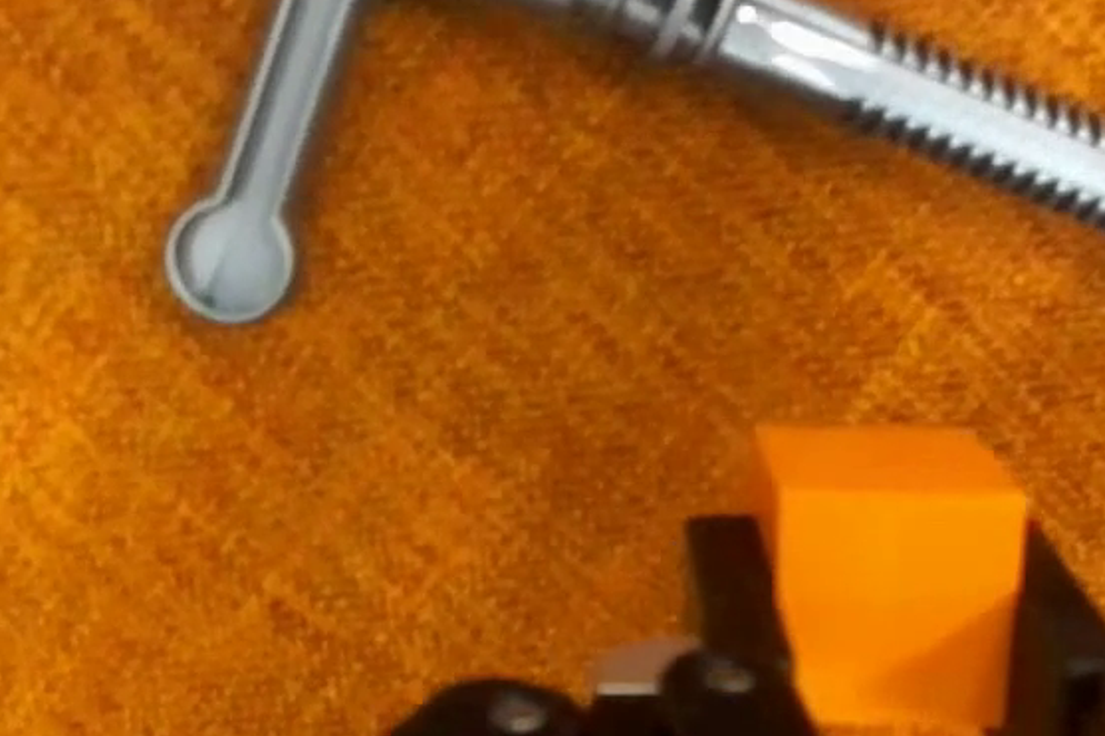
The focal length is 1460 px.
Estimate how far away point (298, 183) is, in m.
0.174
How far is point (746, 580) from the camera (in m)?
0.150
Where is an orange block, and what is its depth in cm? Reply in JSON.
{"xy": [891, 506], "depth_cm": 14.9}
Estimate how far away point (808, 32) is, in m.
0.170
